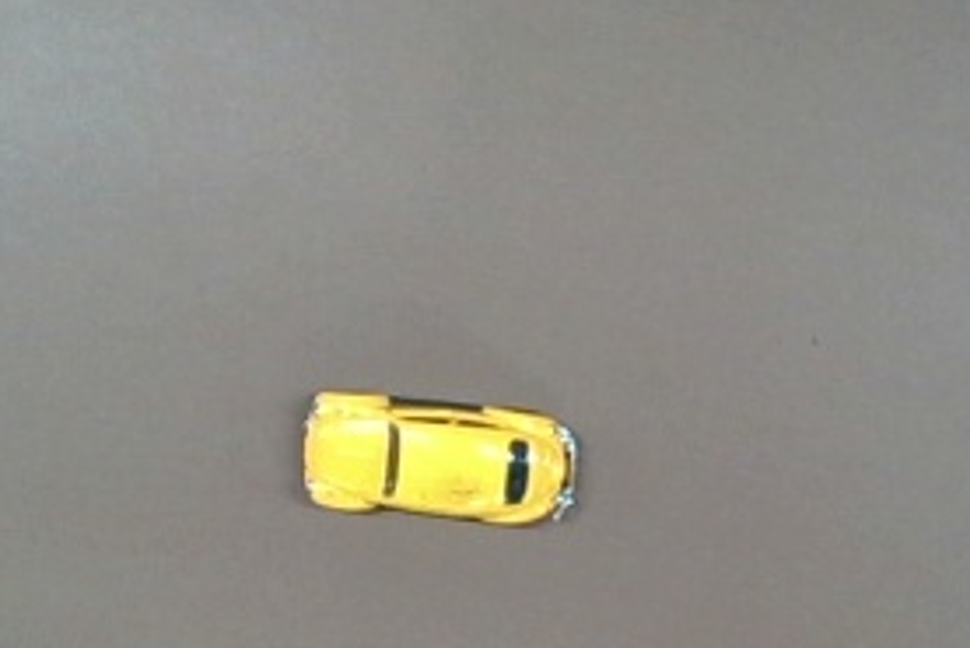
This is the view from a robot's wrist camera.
Tell me how long the yellow beetle car is, end to end.
Answer: About 4.2 inches
In this image, is the yellow beetle car narrower than 4 inches?
Answer: Yes
